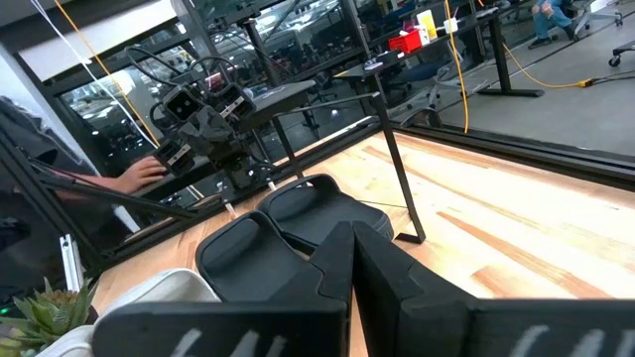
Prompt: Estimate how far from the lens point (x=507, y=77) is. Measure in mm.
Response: Roughly 3223mm.

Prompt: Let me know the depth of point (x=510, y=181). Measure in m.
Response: Roughly 0.411m.

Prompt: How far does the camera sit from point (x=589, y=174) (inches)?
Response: Roughly 14.2in.

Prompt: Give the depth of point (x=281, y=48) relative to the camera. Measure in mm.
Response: Roughly 3434mm.

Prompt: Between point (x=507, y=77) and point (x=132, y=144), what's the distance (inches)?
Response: Roughly 154.6in.

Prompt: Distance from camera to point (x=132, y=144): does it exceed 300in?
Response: No.

